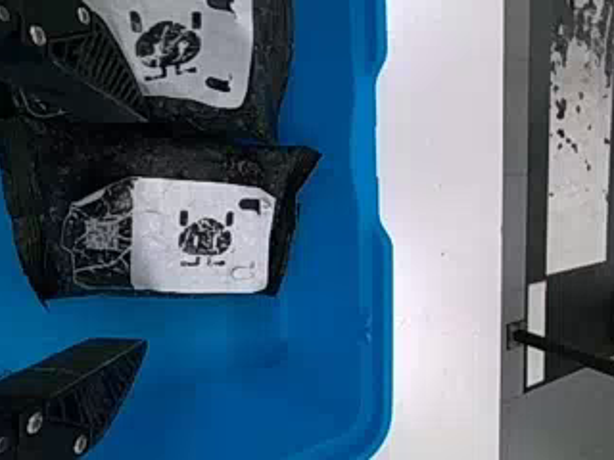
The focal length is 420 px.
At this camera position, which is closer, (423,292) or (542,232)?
(423,292)

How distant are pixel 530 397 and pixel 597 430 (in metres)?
0.541

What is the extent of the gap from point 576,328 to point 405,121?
188.0 cm

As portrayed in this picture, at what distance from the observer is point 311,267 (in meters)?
0.244

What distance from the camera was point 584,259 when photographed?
5.707 feet

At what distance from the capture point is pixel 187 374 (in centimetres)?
24.8

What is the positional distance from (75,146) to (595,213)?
2038 mm

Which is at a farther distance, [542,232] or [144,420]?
[542,232]

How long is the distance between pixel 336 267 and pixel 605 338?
2164mm

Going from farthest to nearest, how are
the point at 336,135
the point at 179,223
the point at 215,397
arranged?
the point at 215,397 → the point at 336,135 → the point at 179,223

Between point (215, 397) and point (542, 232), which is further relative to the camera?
point (542, 232)

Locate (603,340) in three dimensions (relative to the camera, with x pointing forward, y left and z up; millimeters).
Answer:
(1875, -1322, -494)

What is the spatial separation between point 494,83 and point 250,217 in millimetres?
254

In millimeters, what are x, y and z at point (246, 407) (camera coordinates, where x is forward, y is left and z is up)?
(233, 34, -100)

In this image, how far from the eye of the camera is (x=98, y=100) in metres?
0.139

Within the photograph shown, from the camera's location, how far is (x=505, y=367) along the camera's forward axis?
157.9cm

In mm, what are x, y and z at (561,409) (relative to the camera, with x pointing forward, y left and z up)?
(1760, -1066, -755)

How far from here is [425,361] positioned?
330 millimetres

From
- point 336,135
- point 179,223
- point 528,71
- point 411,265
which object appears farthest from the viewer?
point 528,71

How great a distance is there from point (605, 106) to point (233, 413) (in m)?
2.026

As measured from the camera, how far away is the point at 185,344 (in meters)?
0.246

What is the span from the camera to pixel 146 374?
0.237 metres

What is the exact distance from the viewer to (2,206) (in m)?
0.195
